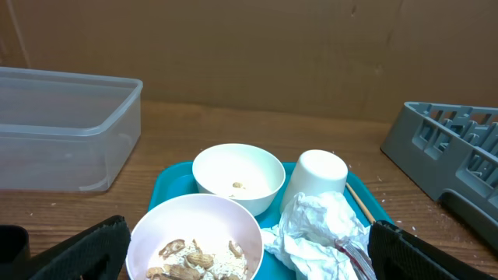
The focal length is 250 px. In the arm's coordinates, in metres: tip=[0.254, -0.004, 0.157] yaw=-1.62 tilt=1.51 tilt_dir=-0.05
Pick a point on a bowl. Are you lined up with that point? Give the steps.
Bowl: at (239, 172)
Spot straight below the gripper: below the picture
Gap right in the picture ≈ 0.004 m
Gap up in the picture ≈ 0.230 m
Picture right, in the arm's axes = (cos(yaw), sin(yaw)) = (cos(-1.62), sin(-1.62)) = (-0.049, -0.999)
Picture up, in the arm's axes = (-sin(yaw), cos(yaw)) = (0.999, -0.049)
Move = gap right × picture right + gap up × picture up = 0.004 × (-0.049, -0.999) + 0.230 × (0.999, -0.049) = (0.230, -0.015) m
Goal = tip + move = (0.254, -0.004) + (0.230, -0.015) = (0.484, -0.019) m
Length of the move = √(0.230² + (-0.015)²) = 0.230 m
Lined up (within 0.02 m)? 0.230 ≥ 0.02, so no
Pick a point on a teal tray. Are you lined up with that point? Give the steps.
Teal tray: at (175, 183)
Spot straight below the gripper: below the picture
Gap right in the picture ≈ -0.084 m
Gap up in the picture ≈ 0.212 m
Picture right, in the arm's axes = (cos(yaw), sin(yaw)) = (cos(-1.62), sin(-1.62)) = (-0.049, -0.999)
Picture up, in the arm's axes = (-sin(yaw), cos(yaw)) = (0.999, -0.049)
Move = gap right × picture right + gap up × picture up = -0.084 × (-0.049, -0.999) + 0.212 × (0.999, -0.049) = (0.216, 0.074) m
Goal = tip + move = (0.254, -0.004) + (0.216, 0.074) = (0.470, 0.070) m
Length of the move = √(0.216² + 0.074²) = 0.228 m
Lined up (within 0.02 m)? 0.228 ≥ 0.02, so no
